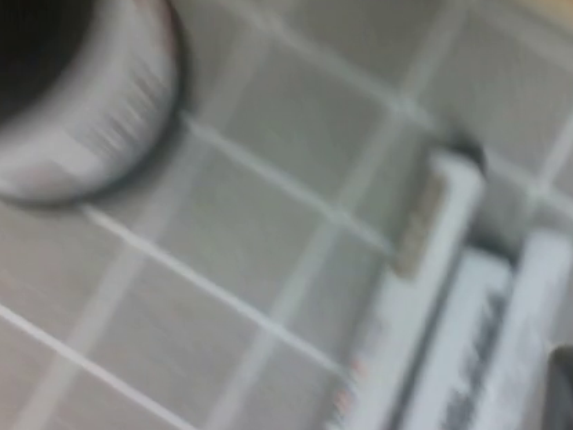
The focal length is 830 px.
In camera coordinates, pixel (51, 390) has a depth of 0.271 m.
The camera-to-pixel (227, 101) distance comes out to 0.280 m.
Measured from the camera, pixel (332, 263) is 0.269 m away.
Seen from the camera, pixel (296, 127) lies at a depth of 0.277 m.
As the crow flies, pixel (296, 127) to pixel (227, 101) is 0.025 m.
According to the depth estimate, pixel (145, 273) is 0.274 m from the camera.
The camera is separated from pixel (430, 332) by 0.248 m.
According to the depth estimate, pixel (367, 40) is 0.278 m from the camera.
